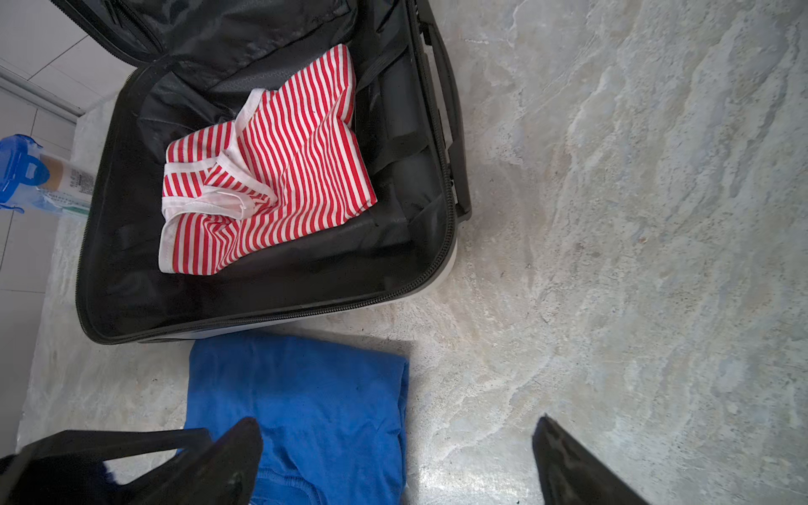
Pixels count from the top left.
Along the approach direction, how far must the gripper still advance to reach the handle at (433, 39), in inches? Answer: 9.2 in
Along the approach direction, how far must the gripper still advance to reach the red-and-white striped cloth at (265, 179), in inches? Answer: 11.8 in
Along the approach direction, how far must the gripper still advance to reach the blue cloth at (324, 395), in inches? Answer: 5.5 in
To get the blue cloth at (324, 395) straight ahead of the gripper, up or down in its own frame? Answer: down
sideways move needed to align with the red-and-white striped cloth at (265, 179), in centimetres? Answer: left by 15.0 cm
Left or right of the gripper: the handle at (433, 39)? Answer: right
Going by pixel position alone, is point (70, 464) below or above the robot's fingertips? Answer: below
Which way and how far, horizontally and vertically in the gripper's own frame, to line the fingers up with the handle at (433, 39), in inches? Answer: right by 1.6 in, up by 5.7 in
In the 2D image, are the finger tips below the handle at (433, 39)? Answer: yes
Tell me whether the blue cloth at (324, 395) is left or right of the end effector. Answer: left
